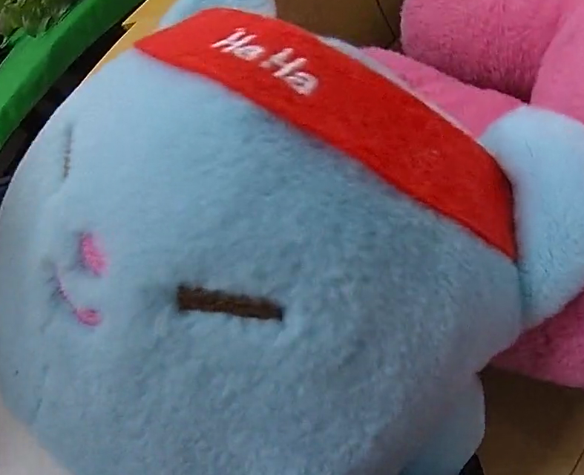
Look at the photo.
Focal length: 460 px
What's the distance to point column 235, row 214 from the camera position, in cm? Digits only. 6.2
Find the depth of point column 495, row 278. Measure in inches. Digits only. 2.7
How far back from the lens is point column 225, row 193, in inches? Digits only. 2.5
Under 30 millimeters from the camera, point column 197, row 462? no
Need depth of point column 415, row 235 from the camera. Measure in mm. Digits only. 65
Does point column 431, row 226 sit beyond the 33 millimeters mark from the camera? yes
